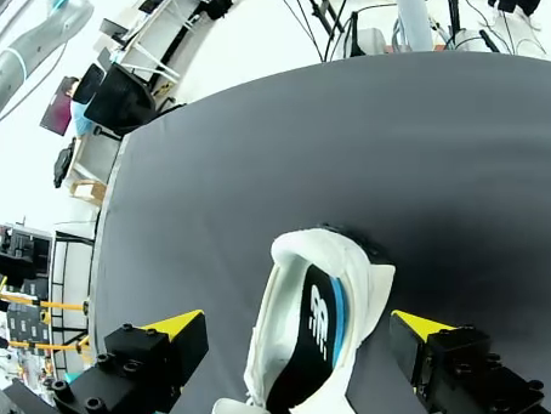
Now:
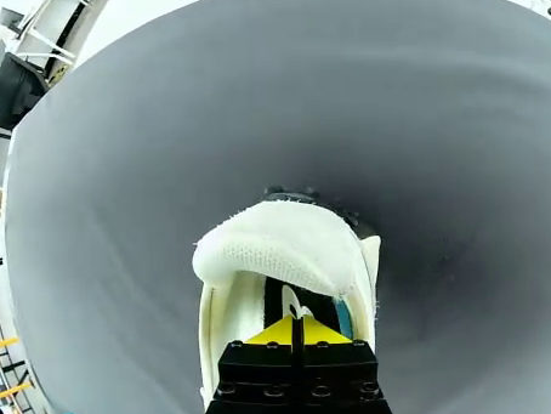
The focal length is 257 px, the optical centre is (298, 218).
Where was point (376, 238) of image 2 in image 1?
[391, 267]
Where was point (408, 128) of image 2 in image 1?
[427, 186]
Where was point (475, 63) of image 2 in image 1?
[493, 129]
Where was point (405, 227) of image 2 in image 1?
[414, 259]
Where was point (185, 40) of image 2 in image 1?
[278, 102]
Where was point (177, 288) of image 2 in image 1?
[254, 280]
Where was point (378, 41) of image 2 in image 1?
[415, 116]
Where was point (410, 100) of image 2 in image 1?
[432, 164]
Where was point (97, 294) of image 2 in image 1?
[188, 278]
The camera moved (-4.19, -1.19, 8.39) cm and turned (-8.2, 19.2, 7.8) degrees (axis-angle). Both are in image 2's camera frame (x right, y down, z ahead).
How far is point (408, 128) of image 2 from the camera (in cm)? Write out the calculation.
In image 1: (427, 186)
Lens distortion: too large to triangulate
Estimated depth ≈ 16.7 cm
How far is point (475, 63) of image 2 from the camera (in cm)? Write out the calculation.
In image 1: (493, 129)
Lens distortion: too large to triangulate
Estimated depth ≈ 15.6 cm
